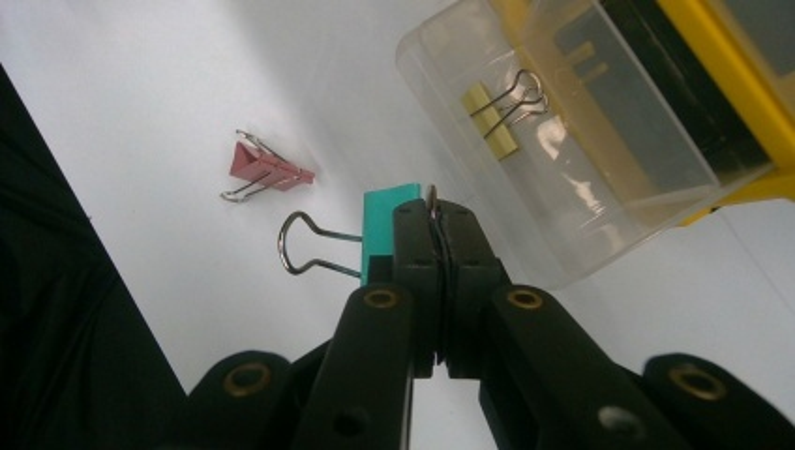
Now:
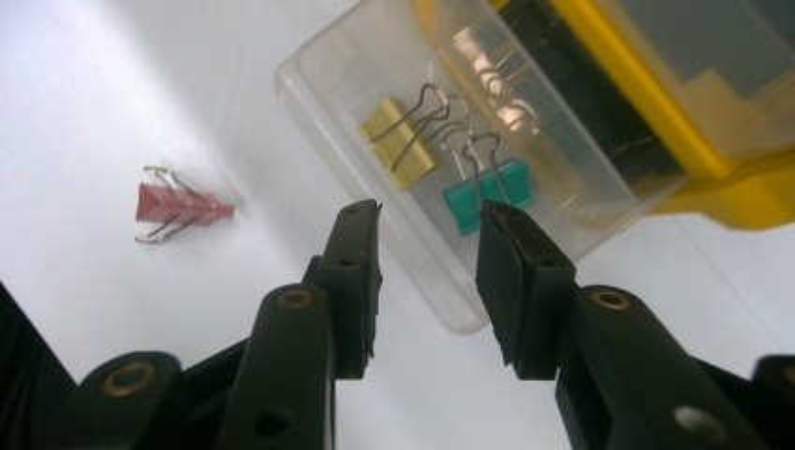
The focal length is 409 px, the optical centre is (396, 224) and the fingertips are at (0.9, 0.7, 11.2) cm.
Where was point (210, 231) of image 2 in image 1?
[287, 196]
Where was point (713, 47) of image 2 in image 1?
out of view
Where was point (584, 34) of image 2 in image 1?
[685, 29]
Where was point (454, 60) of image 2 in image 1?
[536, 57]
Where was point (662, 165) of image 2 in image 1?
[746, 156]
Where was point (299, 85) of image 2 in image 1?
[418, 52]
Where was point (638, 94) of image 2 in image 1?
[733, 86]
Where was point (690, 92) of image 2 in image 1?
[786, 85]
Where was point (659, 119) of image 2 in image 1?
[750, 109]
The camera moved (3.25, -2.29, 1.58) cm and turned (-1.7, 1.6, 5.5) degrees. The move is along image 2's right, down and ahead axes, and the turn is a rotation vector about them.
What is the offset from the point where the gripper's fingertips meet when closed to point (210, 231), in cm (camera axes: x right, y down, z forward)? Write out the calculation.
Match in image 1: (287, 196)
Lens distortion: small
Corrected for the turn = (287, 196) rotated by (1.7, -1.6, -5.5) degrees = (272, 195)
Shift in x = 272 - 210 = 62 px
Pixels from centre = 272 - 396 = -124 px
Depth = (focal length * move right - pixels from centre * move ahead) / shift = (409 * 3.25 - (-124) * 1.58) / 62 = (1329.25 - (-195.92)) / 62 = 1525.17 / 62 = 24.6 cm
Right of the camera = (x - centre x) * depth / focal length = (210 - 396) * 24.6 / 409 = -11.2 cm
Down from the camera = (y - centre y) * depth / focal length = (231 - 224) * 24.6 / 409 = 0.4 cm
Offset = (right, down, depth) - fingertips = (-11.2, 0.4, 24.6) - (0.9, 0.7, 11.2) = (-12.1, -0.3, 13.4) cm
Between the fingers? no
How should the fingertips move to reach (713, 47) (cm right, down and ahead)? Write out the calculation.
Match in image 1: out of view, so can't triangulate
Depth by eye: about 12.2 cm
Right of the camera = (x - centre x) * depth / focal length = (713 - 396) * 12.2 / 409 = 9.5 cm
Down from the camera = (y - centre y) * depth / focal length = (47 - 224) * 12.2 / 409 = -5.3 cm
Offset = (right, down, depth) - fingertips = (9.5, -5.3, 12.2) - (0.9, 0.7, 11.2) = (8.6, -6.0, 1.0) cm
Between the fingers? no
